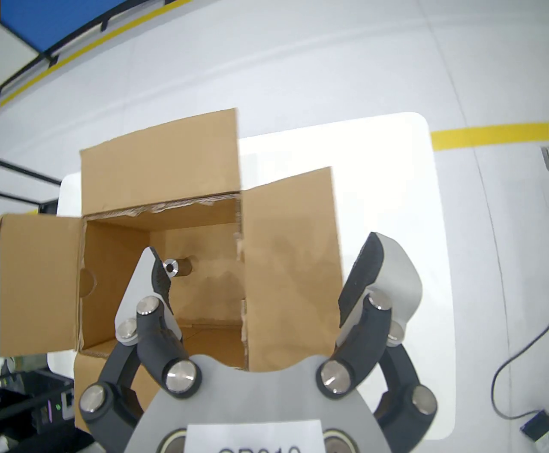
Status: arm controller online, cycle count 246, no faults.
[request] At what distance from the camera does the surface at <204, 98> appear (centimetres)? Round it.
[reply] 135 centimetres
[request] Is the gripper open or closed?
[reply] It is open.
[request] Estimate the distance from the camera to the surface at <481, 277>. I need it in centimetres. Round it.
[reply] 81 centimetres
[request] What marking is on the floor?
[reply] The floor has yellow stripes on it.
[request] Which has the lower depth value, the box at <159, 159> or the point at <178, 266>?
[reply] The box
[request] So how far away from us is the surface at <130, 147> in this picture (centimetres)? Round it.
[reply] 33 centimetres
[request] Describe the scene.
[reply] A gripper with grey and black fingers is above an open cardboard box on a white table. A small, shiny, round object sits inside the box. The floor around the table is light grey with yellow lines, and a black cable lies on the right.
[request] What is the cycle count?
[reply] The cycle count is 246.
